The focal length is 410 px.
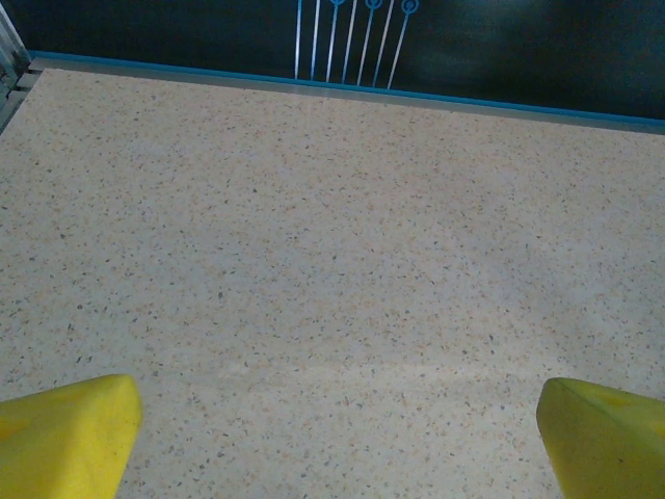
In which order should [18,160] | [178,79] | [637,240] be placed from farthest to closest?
[178,79] > [637,240] > [18,160]

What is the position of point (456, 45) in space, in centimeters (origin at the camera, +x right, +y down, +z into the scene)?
(13.7, -22.4, 44.1)

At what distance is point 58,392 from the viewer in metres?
0.081

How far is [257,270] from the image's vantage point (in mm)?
322

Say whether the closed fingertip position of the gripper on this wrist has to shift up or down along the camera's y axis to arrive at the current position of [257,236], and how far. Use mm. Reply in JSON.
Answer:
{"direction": "up", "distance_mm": 45}

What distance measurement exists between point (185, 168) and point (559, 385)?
1.154 ft

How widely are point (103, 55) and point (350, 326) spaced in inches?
16.66

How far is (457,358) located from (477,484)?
0.272 ft

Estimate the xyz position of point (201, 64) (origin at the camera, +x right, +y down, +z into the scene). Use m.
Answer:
(-0.152, -0.213, 0.466)

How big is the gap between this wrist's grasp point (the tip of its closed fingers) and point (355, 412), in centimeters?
19.6

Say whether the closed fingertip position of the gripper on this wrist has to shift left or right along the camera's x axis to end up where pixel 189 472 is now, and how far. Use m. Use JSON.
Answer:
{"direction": "left", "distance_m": 0.088}

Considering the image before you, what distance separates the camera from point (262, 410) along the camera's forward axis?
0.877 feet

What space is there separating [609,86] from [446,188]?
27.6 centimetres

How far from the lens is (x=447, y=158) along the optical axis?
41.5 centimetres

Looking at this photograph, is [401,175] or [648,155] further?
[648,155]

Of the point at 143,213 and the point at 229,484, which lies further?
the point at 143,213

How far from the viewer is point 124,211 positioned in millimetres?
337

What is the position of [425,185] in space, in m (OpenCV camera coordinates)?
(0.090, -0.061, 0.391)

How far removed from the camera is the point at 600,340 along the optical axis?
32.3 cm

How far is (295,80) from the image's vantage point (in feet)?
1.540

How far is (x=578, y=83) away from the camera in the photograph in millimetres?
478

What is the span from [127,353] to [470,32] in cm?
44.7

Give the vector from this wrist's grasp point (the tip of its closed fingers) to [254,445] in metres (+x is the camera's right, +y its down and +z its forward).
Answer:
(-0.051, 0.091, 0.163)

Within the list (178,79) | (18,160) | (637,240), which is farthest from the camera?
(178,79)

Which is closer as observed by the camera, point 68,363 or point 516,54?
point 68,363

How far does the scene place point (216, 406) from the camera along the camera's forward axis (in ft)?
0.870

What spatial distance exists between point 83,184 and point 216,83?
0.181 meters
